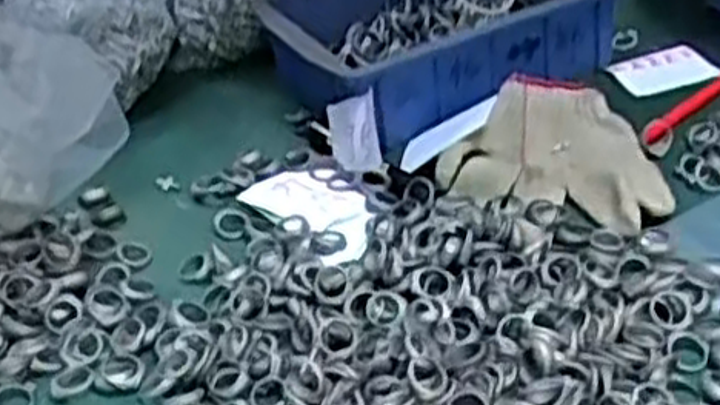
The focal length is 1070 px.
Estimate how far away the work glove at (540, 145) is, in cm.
73.3
